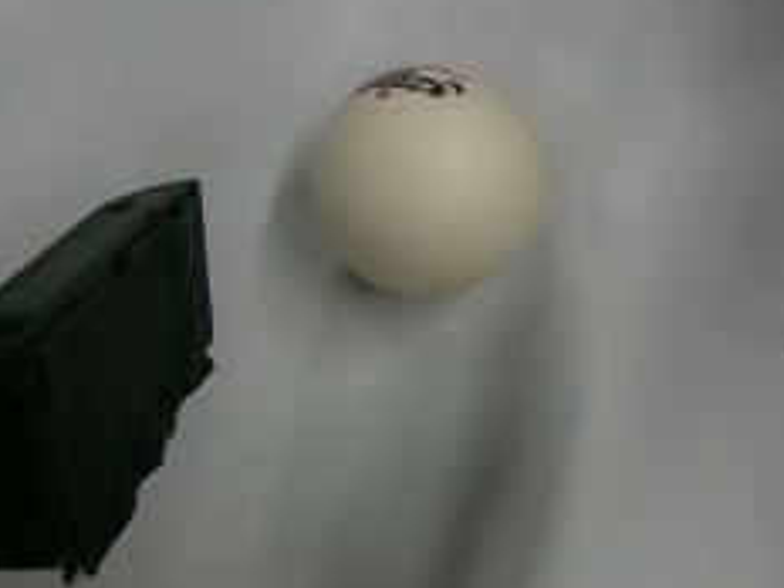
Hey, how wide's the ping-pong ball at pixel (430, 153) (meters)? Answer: My estimate is 0.038 m.
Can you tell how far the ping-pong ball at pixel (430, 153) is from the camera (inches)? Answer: Approximately 4.4 in.
